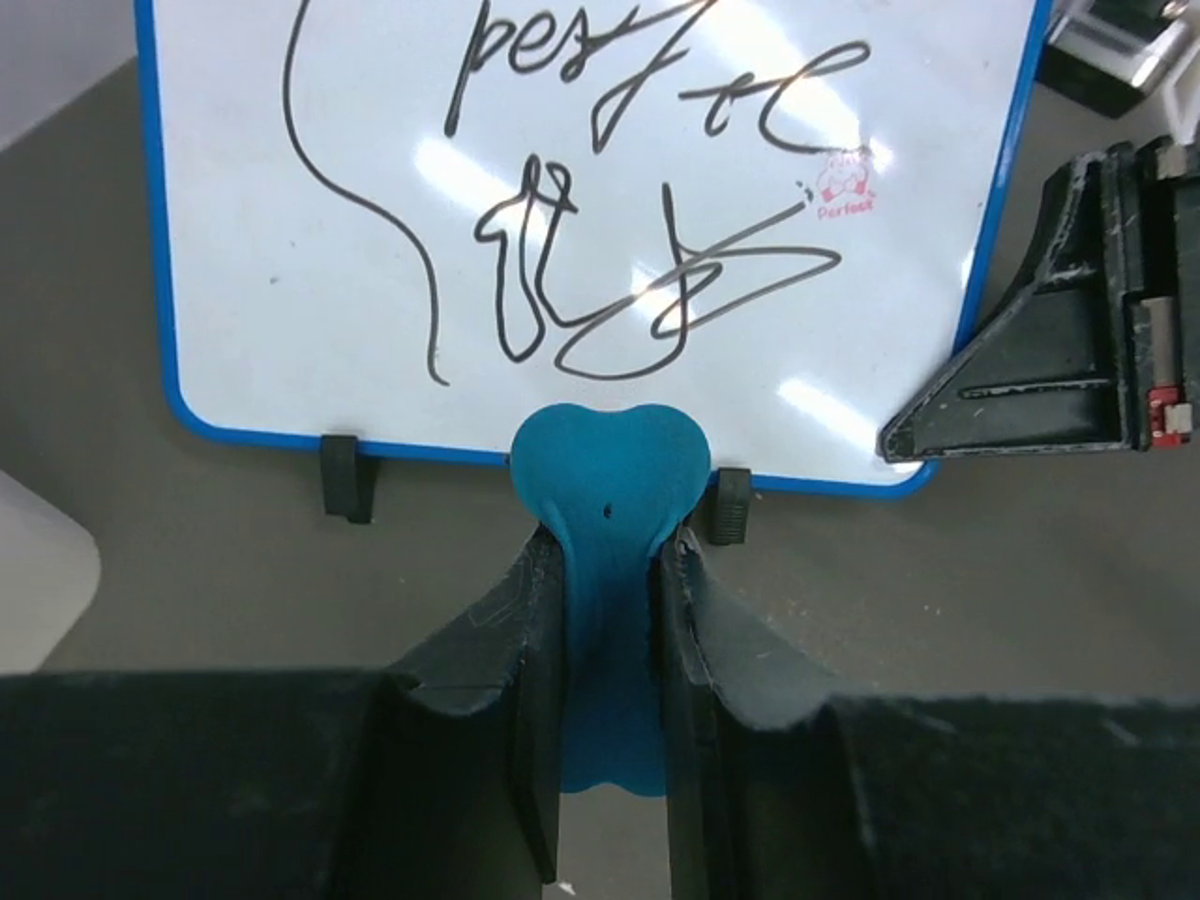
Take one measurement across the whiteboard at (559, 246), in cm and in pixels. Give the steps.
True size ≈ 30.5 cm
Edges: (156, 246), (989, 246)
Size in pixels = 989 - 156 = 833 px
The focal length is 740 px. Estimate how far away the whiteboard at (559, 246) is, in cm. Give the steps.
Depth = focal length * true size / size in pixels = 740 * 30.5 / 833 = 27.1 cm
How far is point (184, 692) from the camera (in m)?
0.041
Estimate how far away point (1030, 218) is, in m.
0.363
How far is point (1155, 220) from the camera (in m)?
0.231
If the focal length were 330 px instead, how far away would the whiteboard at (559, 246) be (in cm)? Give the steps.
Depth = focal length * true size / size in pixels = 330 * 30.5 / 833 = 12.1 cm
